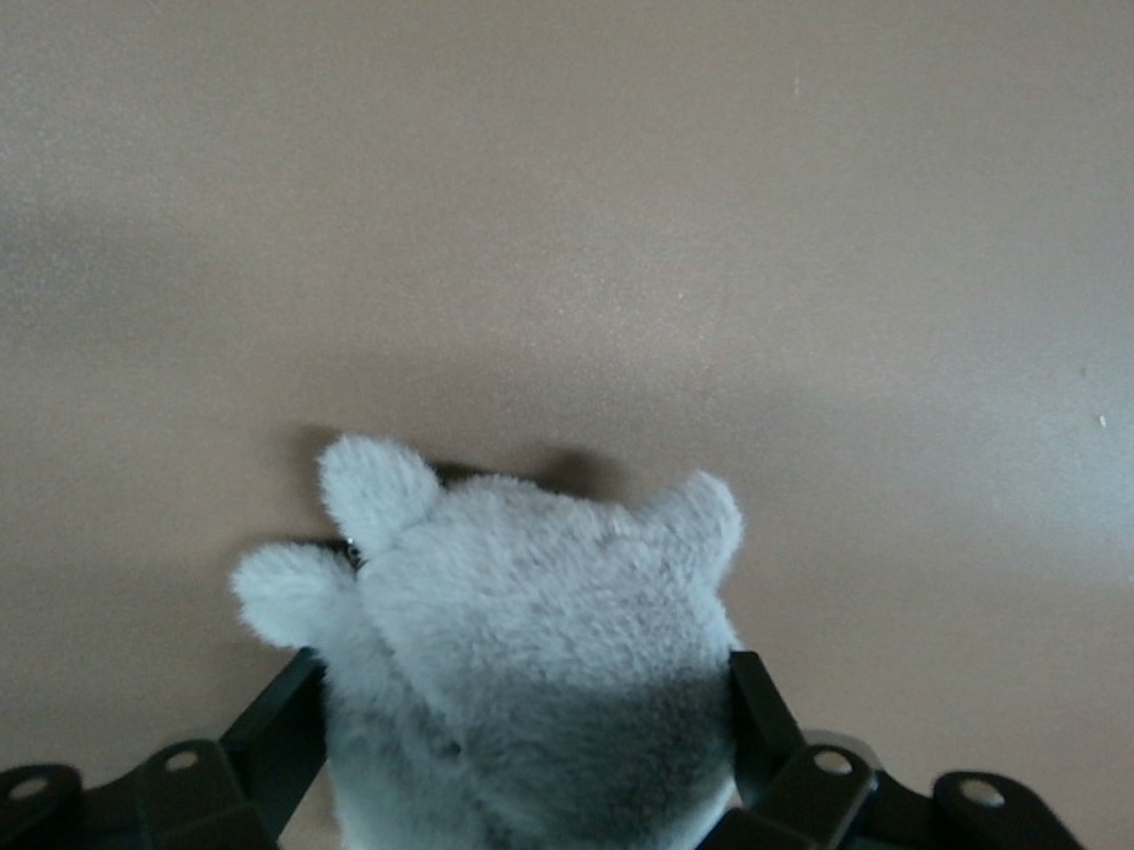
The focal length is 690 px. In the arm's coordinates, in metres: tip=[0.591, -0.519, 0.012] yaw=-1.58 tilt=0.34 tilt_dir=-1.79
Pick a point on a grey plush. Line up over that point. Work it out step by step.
Grey plush: at (534, 673)
Going straight down, the gripper lands at: (529, 692)
Offset right in the picture: about -0.007 m
Offset up in the picture: about 0.023 m
Picture right, in the arm's axes = (cos(yaw), sin(yaw)) = (cos(-1.58), sin(-1.58)) = (-0.009, -1.000)
Picture up, in the arm's axes = (-sin(yaw), cos(yaw)) = (1.000, -0.009)
Move = offset right * picture right + offset up * picture up = -0.007 * (-0.009, -1.000) + 0.023 * (1.000, -0.009) = (0.023, 0.007) m
Goal = tip + move = (0.591, -0.519) + (0.023, 0.007) = (0.614, -0.512) m
Distance to move = sqrt(0.023^2 + 0.007^2) = 0.024 m
Already lined up (within 0.02 m)? 0.024 >= 0.02, so no
